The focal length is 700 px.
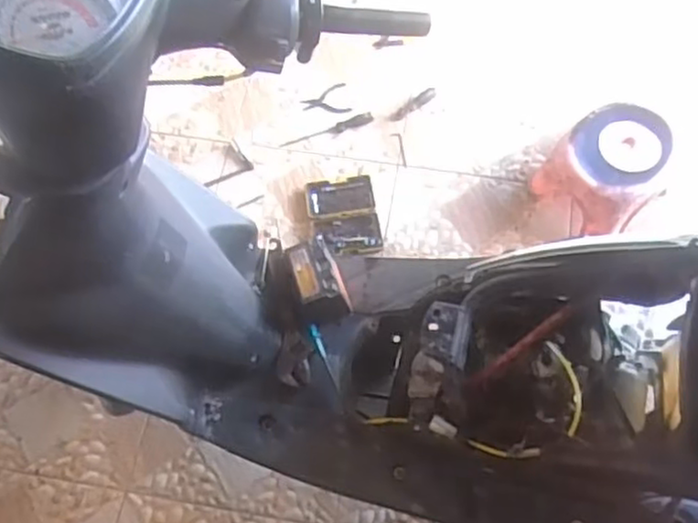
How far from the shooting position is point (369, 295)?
120.6 centimetres

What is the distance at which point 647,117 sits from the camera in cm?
150.0

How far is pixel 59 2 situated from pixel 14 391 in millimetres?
1066

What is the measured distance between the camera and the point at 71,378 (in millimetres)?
934

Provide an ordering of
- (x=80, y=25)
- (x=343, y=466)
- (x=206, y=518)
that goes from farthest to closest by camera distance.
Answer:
1. (x=206, y=518)
2. (x=343, y=466)
3. (x=80, y=25)

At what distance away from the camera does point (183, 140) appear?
64.26 inches

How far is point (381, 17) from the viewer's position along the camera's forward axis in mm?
671

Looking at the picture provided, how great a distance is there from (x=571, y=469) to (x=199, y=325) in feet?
1.76

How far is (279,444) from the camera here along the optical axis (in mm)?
1159

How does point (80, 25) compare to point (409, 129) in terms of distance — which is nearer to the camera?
point (80, 25)

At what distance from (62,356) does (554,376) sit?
0.63 m

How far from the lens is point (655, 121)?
150.0 cm

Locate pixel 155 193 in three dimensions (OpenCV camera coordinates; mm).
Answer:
(-250, -88, 912)

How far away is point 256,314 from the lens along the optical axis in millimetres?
1118

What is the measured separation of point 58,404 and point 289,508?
50.5 cm

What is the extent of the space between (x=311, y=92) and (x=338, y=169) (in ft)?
0.74

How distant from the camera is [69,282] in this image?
2.594 ft

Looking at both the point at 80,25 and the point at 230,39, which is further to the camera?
the point at 230,39

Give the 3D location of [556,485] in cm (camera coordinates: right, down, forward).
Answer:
(25.6, 27.7, 85.6)

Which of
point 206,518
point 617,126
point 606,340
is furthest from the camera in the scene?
point 617,126

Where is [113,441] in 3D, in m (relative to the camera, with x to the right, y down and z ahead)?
(-0.453, 0.347, 1.359)

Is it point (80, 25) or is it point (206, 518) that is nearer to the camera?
point (80, 25)

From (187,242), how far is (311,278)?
237mm
